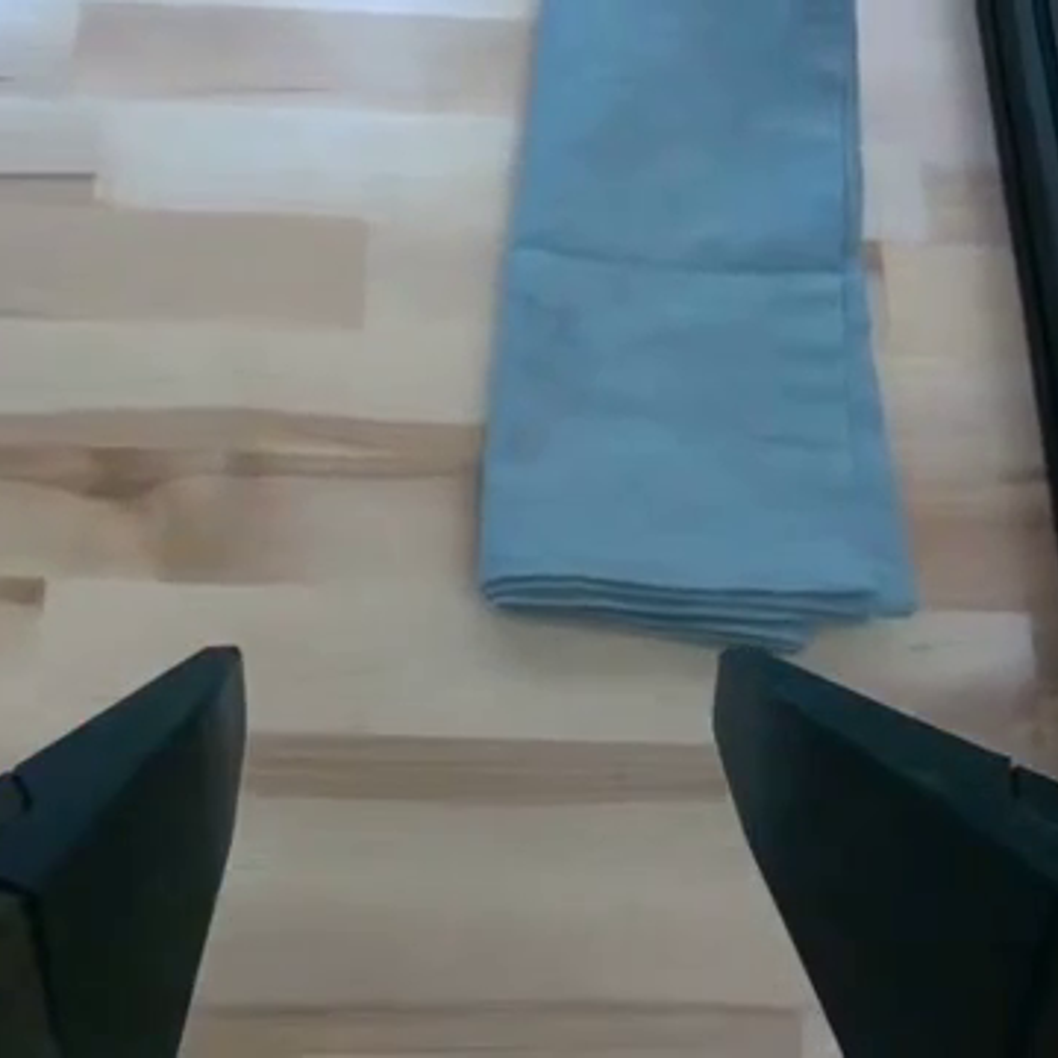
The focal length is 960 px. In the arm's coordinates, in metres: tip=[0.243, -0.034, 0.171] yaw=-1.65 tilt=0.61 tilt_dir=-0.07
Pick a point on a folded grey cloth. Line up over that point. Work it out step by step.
Folded grey cloth: at (686, 324)
Spot straight below the gripper: (460, 739)
Error right in the picture ≈ 0.077 m
Error up in the picture ≈ 0.134 m
Picture right, in the arm's axes = (cos(yaw), sin(yaw)) = (cos(-1.65), sin(-1.65)) = (-0.079, -0.997)
Picture up, in the arm's axes = (-sin(yaw), cos(yaw)) = (0.997, -0.079)
Move = error right × picture right + error up × picture up = 0.077 × (-0.079, -0.997) + 0.134 × (0.997, -0.079) = (0.128, -0.087) m
New position = tip + move = (0.243, -0.034) + (0.128, -0.087) = (0.371, -0.121) m
Length of the move = √(0.128² + (-0.087)²) = 0.155 m
Lined up before the move (within 0.02 m)? 0.155 ≥ 0.02, so no
